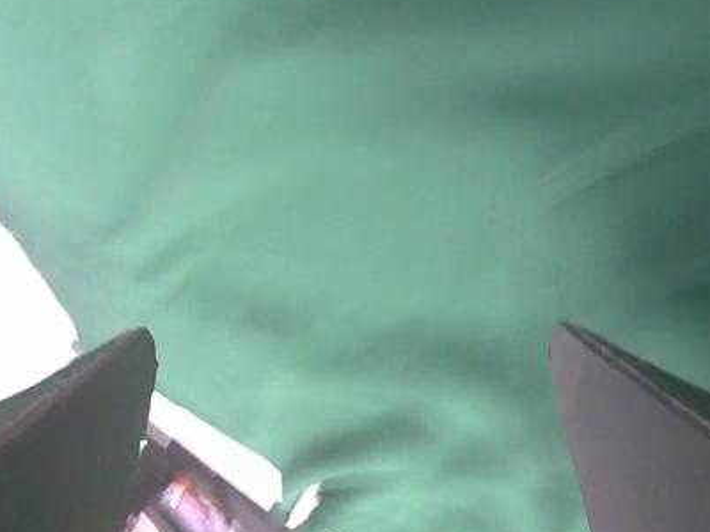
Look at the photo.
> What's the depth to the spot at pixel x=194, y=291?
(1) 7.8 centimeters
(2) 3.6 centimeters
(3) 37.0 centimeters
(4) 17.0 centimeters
3
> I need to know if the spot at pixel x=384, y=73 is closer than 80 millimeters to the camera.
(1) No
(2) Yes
1
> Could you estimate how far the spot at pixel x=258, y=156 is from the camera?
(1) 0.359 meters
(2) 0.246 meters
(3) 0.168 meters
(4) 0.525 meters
2
